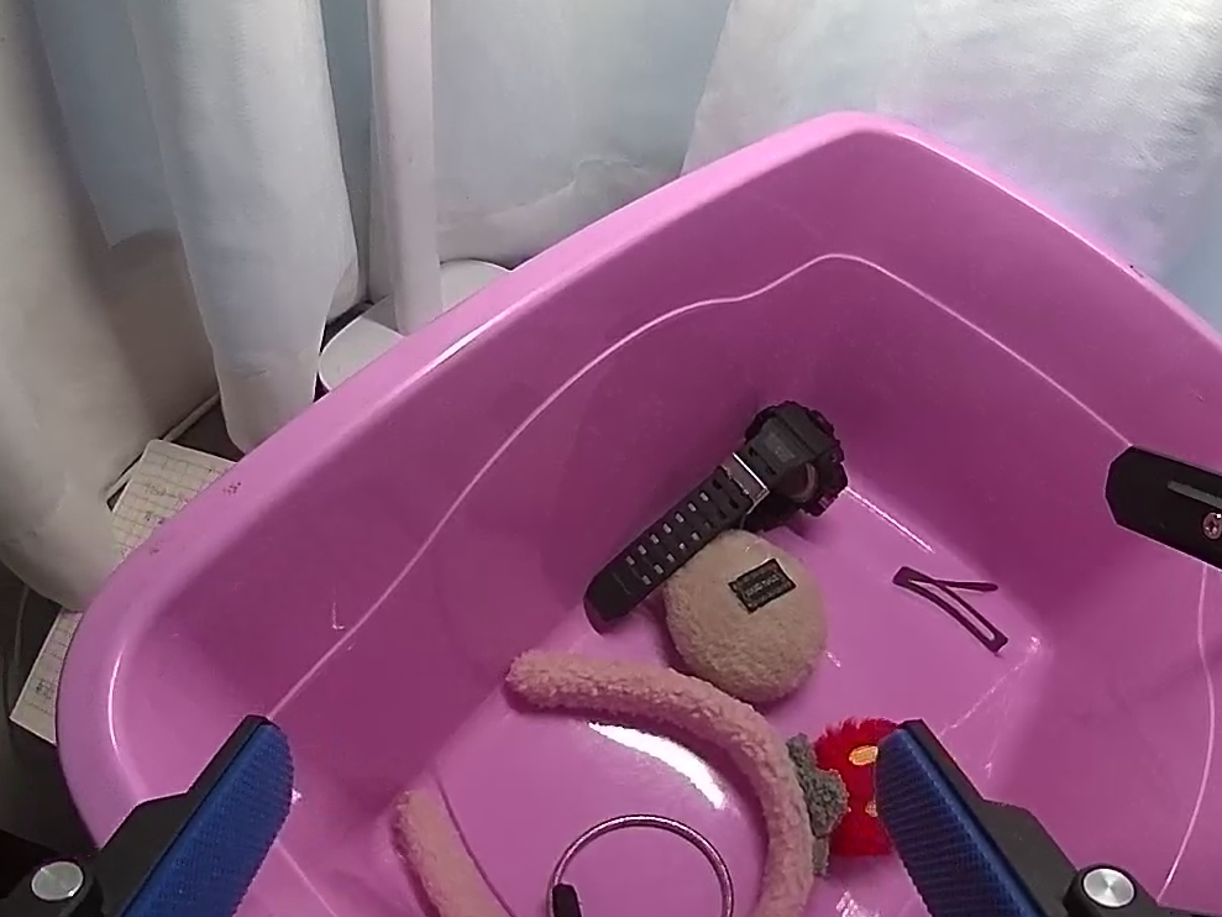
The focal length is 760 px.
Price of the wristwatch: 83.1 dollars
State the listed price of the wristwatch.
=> The wristwatch is listed at 83.1 dollars.
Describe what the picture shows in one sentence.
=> A gripper with blue pads reaches into a pink plastic basin holding a black watch, a fuzzy headband with a round tan piece and a red fluffy piece, a slim hair clip and a thin ring-shaped item, with pale curtains behind.
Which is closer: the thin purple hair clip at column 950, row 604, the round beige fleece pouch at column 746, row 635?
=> The round beige fleece pouch.
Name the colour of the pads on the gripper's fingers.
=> Blue
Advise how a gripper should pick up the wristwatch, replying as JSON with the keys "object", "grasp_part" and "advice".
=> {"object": "wristwatch", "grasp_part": "strap", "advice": "Close gently across the strap and lift slowly, avoiding pressure on the watch face and buttons."}
